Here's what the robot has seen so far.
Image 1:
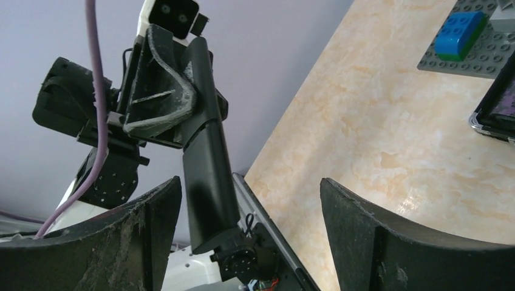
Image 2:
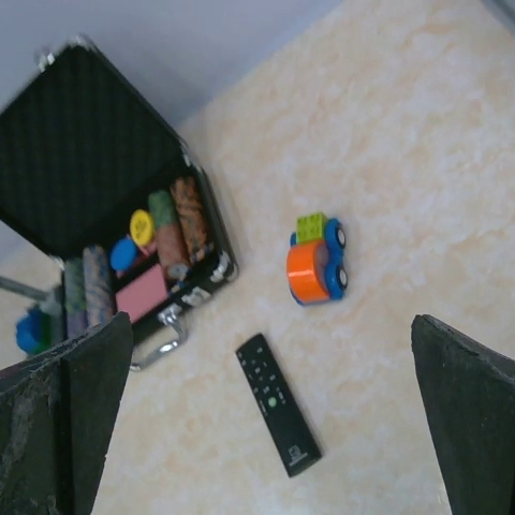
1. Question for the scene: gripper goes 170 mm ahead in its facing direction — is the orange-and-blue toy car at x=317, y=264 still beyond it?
yes
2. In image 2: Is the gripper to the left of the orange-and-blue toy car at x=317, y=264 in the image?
yes
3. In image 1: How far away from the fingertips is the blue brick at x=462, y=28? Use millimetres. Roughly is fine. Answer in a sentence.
Distance is 406 mm.
